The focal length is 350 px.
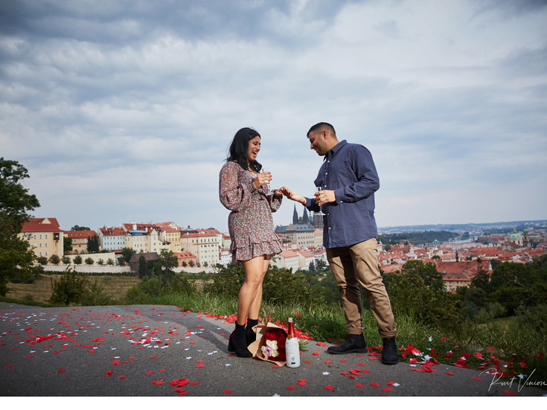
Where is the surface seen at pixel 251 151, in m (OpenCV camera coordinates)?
(-0.19, -0.47, 3.09)

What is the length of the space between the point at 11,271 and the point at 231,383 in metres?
11.9

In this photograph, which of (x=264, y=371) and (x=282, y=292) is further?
(x=282, y=292)

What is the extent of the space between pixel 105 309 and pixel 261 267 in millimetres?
4536

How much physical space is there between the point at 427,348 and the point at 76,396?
8.33 feet

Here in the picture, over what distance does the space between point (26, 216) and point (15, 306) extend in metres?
8.99

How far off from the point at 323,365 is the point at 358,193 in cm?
130

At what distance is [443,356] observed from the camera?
2.75m

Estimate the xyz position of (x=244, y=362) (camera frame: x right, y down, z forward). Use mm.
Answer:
(-217, 1178, 2654)

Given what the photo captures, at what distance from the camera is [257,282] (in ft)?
9.41

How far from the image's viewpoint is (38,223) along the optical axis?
6841 centimetres

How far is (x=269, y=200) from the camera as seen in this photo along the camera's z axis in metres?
3.09

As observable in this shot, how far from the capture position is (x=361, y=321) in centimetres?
300

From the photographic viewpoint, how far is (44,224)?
68066mm

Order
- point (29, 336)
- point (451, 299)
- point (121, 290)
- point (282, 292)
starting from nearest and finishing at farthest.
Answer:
point (29, 336) → point (282, 292) → point (451, 299) → point (121, 290)

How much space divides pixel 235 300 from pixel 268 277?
6.93ft

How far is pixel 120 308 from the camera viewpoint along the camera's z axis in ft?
21.2

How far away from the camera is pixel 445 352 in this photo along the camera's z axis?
9.29 feet

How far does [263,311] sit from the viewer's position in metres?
5.08

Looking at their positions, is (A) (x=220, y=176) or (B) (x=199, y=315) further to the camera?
(B) (x=199, y=315)

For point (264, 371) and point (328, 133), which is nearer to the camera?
point (264, 371)

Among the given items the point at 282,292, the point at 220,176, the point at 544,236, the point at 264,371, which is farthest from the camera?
the point at 544,236

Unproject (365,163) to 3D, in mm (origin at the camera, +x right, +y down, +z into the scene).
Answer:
(754, -341, 2912)
